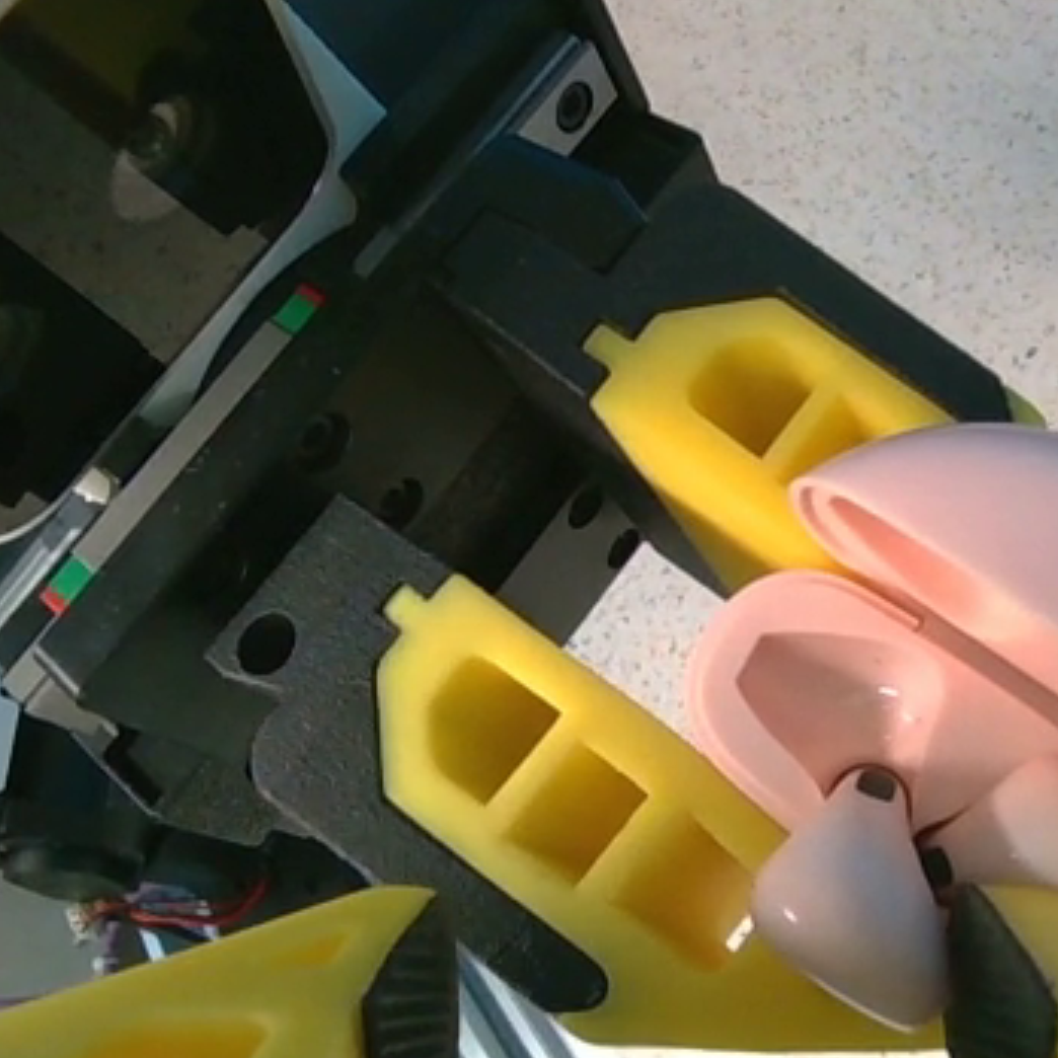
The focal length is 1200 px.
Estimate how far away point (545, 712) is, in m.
0.109
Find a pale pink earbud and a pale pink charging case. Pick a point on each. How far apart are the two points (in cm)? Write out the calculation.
Pale pink earbud: pixel (843, 901), depth ≈ 8.4 cm
Pale pink charging case: pixel (1053, 603), depth ≈ 8.5 cm
Offset in the image plane ≈ 2.6 cm
Depth offset = 8.5 - 8.4 = 0.1 cm
Distance = √(offset in the image plane² + depth offset²) = √(2.6² + 0.1²) = 2.6 cm
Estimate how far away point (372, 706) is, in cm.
10.5
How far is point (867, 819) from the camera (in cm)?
9.0
